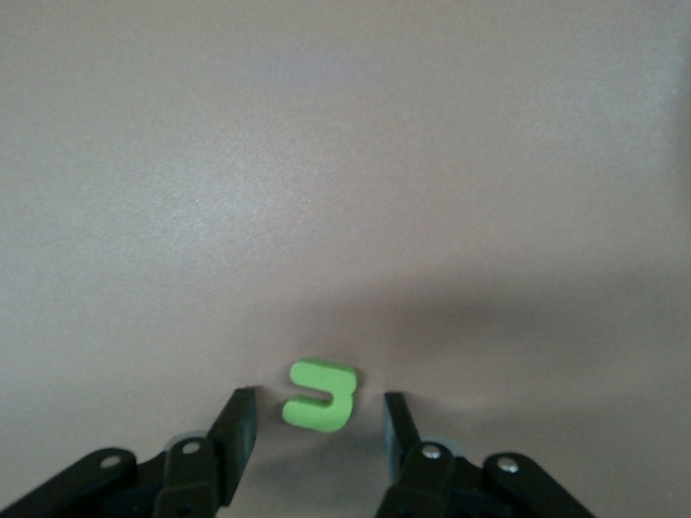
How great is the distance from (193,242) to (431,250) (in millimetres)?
90

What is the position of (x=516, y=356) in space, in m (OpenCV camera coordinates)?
(0.062, 0.036, 0.154)

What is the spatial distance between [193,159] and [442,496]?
139 millimetres

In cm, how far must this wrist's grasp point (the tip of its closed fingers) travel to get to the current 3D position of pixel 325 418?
1.3

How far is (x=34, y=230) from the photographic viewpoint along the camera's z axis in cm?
16.3

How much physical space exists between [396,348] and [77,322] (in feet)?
0.409

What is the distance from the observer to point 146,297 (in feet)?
0.527

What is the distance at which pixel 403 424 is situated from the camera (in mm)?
130

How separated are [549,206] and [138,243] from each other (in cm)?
15.5

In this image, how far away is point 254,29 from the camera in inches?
6.20

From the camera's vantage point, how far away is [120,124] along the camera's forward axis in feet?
0.526

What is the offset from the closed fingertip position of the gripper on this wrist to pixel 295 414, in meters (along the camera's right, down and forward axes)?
(-0.009, -0.003, -0.011)

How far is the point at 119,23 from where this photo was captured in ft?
0.525

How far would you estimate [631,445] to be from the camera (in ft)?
0.499

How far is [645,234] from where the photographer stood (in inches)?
5.94

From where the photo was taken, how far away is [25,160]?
0.162 m

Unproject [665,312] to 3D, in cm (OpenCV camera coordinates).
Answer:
(11.6, 1.9, 15.1)

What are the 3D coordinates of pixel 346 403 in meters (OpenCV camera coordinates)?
(-0.001, 0.051, 0.150)

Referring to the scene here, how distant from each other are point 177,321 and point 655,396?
180 millimetres

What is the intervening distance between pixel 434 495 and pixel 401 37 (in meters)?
0.149

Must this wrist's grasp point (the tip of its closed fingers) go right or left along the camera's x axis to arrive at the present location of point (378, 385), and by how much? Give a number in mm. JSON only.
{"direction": "right", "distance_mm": 22}

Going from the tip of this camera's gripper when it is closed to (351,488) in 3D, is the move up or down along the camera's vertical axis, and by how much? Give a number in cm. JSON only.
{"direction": "down", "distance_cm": 2.7}
